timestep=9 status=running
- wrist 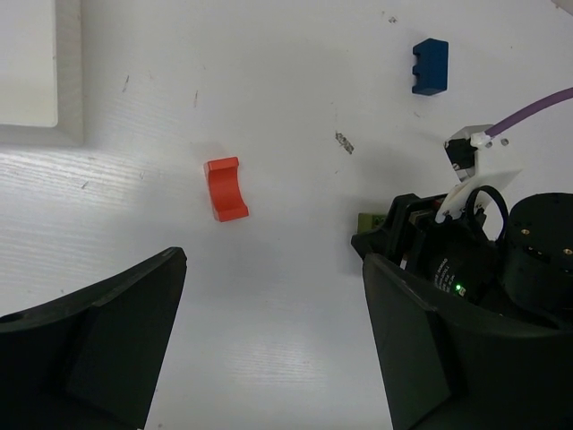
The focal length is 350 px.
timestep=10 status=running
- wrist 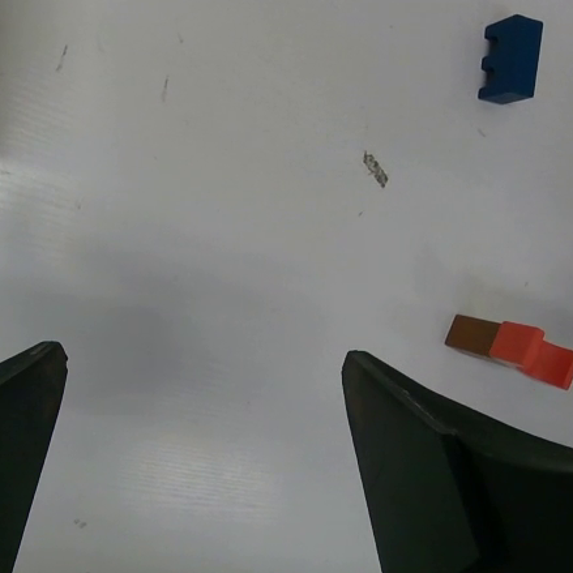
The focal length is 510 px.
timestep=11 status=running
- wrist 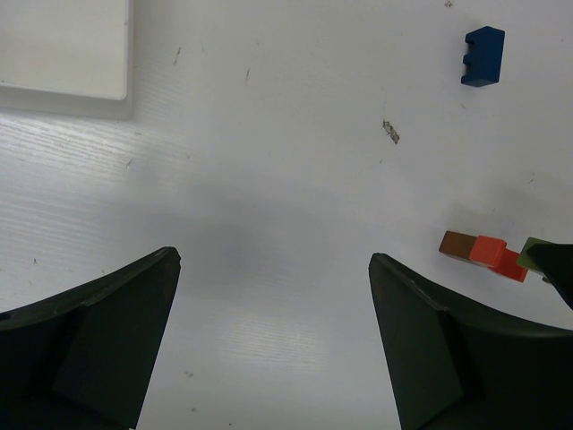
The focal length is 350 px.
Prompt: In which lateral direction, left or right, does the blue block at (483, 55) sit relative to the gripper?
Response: right

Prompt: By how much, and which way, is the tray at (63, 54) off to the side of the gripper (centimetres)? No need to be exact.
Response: 17 to the left

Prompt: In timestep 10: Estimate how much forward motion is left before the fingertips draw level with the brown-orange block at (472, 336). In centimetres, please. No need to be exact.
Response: 17

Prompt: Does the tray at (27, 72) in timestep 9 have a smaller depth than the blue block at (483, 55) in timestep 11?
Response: yes

